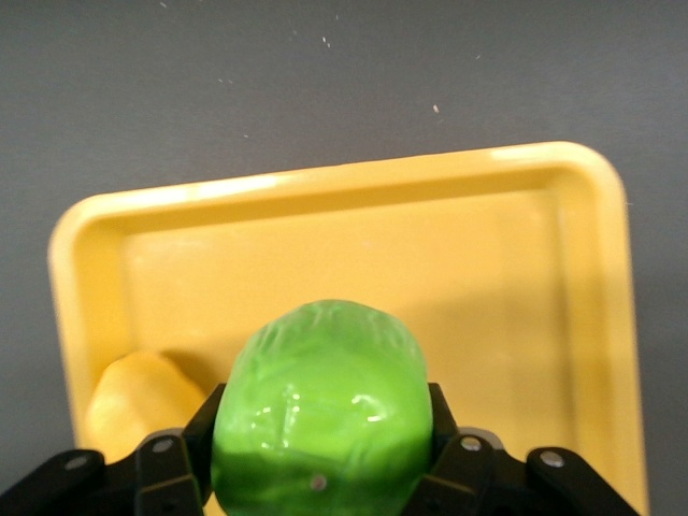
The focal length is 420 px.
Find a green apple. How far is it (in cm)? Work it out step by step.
Pixel: (324, 415)
Opposite edges: (218, 407), (430, 407)
Size in the image = 430 - 218 = 212 px
Physical size ≈ 6.3 cm
Depth = focal length * physical size / size in the image = 420 * 6.3 / 212 = 12.5 cm
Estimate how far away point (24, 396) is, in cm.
28.2
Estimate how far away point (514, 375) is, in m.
0.266
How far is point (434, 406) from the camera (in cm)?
13.3
